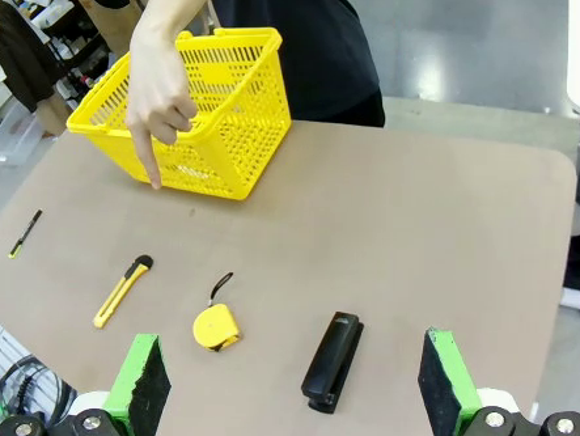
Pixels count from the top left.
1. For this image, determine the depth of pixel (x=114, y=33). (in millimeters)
2074 millimeters
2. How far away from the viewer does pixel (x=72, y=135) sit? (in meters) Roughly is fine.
1.14 meters
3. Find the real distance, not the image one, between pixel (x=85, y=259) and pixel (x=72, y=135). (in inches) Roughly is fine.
18 inches
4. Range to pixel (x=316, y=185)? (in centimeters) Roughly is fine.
75 centimeters
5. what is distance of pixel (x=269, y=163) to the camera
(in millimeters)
815 millimeters
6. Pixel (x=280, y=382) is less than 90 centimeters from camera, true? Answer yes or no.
yes
